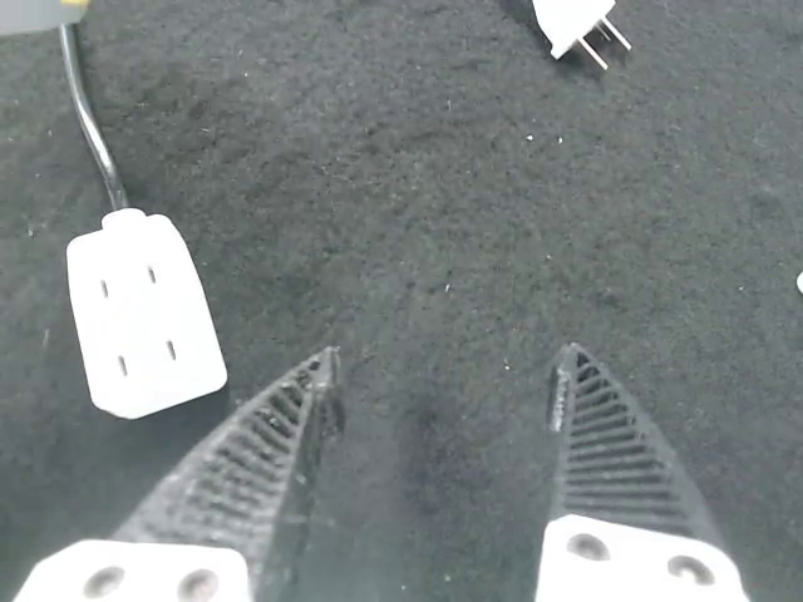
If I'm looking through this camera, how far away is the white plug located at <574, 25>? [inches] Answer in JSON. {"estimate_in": 7.5}
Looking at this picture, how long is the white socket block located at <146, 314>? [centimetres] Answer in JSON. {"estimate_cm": 5.3}
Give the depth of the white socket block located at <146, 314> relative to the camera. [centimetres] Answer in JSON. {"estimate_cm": 14.1}
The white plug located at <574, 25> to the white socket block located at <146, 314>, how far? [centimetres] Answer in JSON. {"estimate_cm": 16.2}
